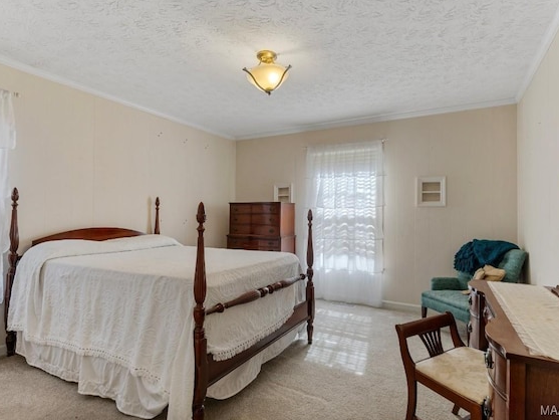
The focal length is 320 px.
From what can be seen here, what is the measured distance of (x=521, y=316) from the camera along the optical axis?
1.29 metres

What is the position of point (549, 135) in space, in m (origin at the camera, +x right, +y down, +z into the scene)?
(2.03, -0.56, 2.38)

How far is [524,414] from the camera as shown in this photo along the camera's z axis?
3.00ft

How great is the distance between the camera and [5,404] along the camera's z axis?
216 cm

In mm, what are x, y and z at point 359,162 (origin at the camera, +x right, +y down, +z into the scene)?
(1143, -677, 4540)

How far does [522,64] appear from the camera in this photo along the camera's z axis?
9.28 feet

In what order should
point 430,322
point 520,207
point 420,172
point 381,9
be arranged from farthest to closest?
point 420,172
point 520,207
point 381,9
point 430,322

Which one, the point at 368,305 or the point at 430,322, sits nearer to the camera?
the point at 430,322

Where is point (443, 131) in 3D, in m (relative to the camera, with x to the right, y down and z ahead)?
(2.10, -1.01, 4.08)

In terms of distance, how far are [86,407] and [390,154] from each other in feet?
13.6

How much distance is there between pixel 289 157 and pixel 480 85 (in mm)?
2737

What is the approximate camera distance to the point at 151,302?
2038 millimetres

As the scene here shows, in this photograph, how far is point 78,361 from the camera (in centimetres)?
240

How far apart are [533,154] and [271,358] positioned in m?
2.96

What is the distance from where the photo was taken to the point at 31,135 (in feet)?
10.0

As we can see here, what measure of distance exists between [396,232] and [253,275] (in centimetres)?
262

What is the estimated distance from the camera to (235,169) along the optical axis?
5.79 metres

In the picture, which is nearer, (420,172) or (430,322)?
(430,322)

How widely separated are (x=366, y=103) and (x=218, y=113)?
197 cm

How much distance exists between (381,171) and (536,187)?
1846mm

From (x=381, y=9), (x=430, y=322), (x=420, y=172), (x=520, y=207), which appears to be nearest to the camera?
(x=430, y=322)

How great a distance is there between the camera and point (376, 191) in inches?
173

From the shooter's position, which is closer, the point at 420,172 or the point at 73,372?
the point at 73,372
